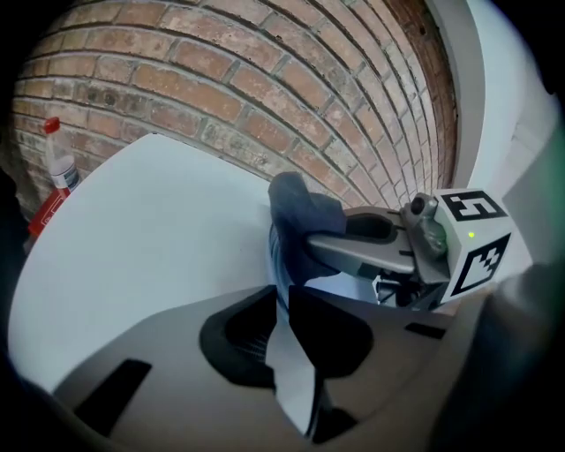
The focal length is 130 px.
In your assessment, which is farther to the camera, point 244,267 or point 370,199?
point 370,199

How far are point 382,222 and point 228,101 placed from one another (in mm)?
308

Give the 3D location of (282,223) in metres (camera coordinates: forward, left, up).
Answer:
(0.134, -0.002, -0.001)

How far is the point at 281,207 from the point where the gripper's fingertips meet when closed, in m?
0.072

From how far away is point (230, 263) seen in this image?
6.23 inches

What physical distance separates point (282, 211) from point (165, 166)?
0.623 ft

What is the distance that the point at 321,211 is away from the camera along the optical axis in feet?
0.423

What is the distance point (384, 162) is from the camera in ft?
1.140

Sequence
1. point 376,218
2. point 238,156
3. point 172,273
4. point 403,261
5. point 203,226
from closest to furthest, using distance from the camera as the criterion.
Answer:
point 403,261 → point 172,273 → point 376,218 → point 203,226 → point 238,156

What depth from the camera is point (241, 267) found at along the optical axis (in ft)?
0.540

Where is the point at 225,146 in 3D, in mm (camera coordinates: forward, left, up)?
(247, 114, 160)

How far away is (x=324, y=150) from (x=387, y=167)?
0.260 m

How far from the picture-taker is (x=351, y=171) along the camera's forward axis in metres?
0.357

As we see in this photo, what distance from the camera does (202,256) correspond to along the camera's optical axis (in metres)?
0.139

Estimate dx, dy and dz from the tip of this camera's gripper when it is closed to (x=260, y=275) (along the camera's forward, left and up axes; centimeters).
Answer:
(6.4, 3.4, -1.9)

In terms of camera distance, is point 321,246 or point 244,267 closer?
point 321,246

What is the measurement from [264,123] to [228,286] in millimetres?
288

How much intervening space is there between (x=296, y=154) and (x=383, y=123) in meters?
0.258

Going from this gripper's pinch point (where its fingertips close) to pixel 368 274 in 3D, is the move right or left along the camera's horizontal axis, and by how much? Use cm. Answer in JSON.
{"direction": "right", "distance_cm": 7.0}

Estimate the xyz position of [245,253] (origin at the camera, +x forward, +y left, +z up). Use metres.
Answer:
(0.181, 0.048, -0.043)

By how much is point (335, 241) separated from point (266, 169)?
0.832ft

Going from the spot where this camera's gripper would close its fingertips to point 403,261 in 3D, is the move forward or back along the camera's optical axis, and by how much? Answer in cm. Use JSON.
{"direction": "back", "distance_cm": 2.5}

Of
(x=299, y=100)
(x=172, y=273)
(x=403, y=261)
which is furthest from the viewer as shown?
(x=299, y=100)

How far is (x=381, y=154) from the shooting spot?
0.322 m

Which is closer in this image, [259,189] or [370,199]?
[259,189]

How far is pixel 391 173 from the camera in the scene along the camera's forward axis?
38.5 cm

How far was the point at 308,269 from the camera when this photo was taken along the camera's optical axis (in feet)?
0.443
